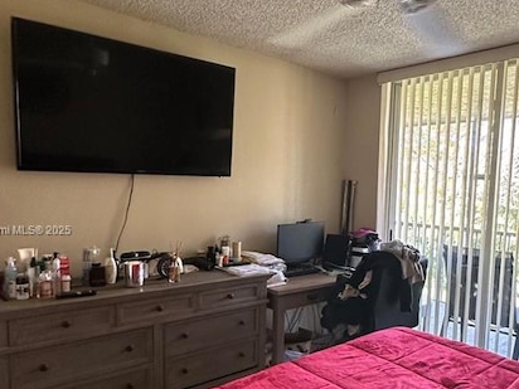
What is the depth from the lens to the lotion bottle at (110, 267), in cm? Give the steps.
Edges: (109, 248), (113, 285)
Actual span across the view ≈ 20.8 cm
Apparent span = √((113 - 109)² + (285 - 248)²) = 37 px
Focal length ≈ 450 px
Depth = focal length · actual span / apparent span = 450 · 20.8 / 37 = 253.0 cm
